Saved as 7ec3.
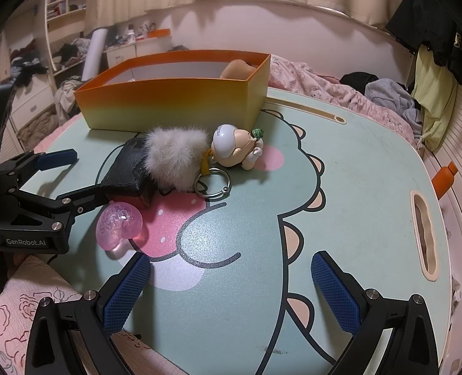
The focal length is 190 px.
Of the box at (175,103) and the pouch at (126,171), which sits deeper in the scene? The box.
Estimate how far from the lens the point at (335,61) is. 940 mm.
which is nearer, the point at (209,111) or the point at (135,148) The point at (135,148).
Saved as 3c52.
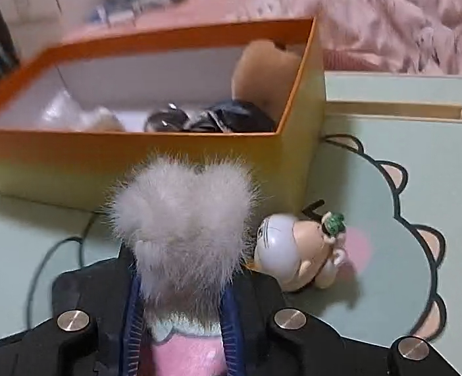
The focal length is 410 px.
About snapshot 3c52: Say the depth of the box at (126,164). 199 mm.
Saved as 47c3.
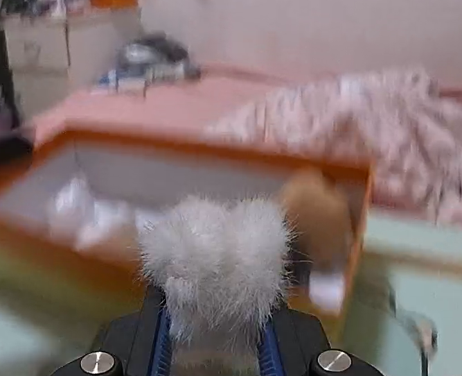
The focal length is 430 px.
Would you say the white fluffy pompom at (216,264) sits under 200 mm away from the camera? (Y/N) Y.
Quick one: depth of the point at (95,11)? 1442 mm.
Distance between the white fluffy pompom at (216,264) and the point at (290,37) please 1457 mm.
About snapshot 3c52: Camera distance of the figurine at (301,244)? 163 mm.
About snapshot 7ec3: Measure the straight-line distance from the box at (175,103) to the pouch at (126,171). 81 mm.
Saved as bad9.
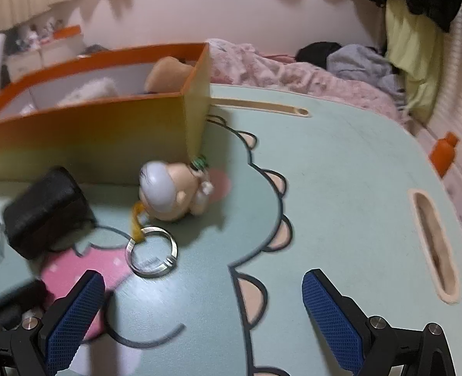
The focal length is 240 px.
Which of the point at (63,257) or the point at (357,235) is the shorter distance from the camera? The point at (63,257).
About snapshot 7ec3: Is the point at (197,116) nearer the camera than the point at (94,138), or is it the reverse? The point at (197,116).
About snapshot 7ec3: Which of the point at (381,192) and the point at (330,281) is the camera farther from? The point at (381,192).
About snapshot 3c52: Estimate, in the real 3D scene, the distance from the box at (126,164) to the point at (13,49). 1707 mm.
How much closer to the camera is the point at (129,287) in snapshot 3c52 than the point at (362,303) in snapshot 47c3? 153 mm.
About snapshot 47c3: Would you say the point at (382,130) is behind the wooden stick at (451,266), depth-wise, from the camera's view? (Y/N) Y.
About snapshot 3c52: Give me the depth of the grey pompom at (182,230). 98 mm.
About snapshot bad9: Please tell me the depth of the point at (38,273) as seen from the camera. 104 mm.
